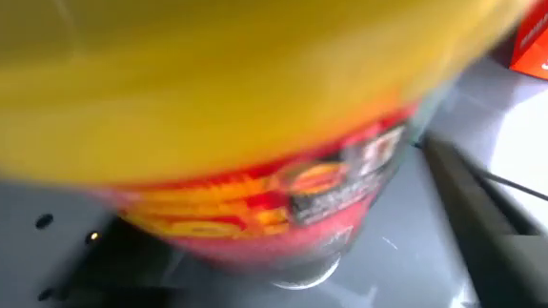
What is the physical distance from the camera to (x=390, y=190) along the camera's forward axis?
205 mm

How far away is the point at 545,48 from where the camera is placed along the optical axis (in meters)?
0.229

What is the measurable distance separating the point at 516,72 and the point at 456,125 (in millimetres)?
78

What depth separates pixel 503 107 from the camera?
230mm

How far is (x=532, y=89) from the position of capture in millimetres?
236

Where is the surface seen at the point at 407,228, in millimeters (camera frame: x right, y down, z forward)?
(83, 46, 192)

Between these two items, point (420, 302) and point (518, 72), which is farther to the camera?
point (518, 72)

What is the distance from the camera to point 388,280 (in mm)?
178

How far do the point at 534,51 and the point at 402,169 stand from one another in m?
0.145

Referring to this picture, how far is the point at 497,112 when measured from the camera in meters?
0.228

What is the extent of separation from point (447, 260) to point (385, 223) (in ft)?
0.133

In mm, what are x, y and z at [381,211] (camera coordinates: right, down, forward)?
(69, 37, 198)

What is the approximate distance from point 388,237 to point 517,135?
127mm

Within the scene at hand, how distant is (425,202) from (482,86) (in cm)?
11.5

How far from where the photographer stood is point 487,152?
214 millimetres

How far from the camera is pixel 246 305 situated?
0.178 meters

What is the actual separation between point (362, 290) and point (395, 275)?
2.1cm

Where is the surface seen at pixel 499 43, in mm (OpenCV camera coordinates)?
(191, -93, 257)

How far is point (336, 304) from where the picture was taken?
17.4cm
